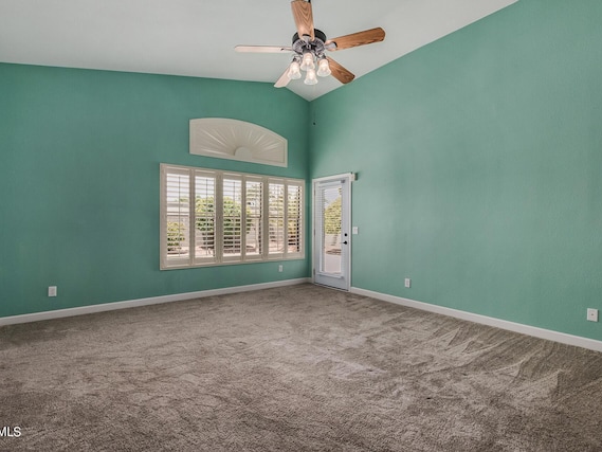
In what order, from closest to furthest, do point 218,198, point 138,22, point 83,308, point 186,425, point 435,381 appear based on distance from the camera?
point 186,425 < point 435,381 < point 138,22 < point 83,308 < point 218,198

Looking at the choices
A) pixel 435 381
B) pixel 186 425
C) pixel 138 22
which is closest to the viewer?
pixel 186 425

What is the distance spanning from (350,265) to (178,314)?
2897 millimetres

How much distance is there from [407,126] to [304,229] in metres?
2.65

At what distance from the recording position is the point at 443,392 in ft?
7.87

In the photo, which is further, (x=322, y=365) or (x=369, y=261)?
(x=369, y=261)

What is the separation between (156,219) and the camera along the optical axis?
15.3ft

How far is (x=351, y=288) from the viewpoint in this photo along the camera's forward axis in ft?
18.5

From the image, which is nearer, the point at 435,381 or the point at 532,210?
the point at 435,381

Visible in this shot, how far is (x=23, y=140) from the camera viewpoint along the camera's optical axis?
12.3 ft

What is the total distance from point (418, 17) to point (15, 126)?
16.3ft

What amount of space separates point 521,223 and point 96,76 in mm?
5471

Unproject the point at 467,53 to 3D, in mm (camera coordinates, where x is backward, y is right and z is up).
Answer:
(-4146, 2042, 2130)

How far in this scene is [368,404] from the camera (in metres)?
2.20

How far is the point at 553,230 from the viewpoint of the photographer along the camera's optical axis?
3.47m

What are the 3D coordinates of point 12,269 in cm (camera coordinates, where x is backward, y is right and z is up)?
(-371, -342, -51)

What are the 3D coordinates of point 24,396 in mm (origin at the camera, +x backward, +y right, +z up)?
(-2180, -1914, -1180)

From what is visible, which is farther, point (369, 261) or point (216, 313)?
point (369, 261)

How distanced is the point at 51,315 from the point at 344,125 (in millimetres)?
5155

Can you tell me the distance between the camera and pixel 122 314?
4139 millimetres

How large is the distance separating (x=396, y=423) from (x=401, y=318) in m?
2.33

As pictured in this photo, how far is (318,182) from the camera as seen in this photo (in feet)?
20.7

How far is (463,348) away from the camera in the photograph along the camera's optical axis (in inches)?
128
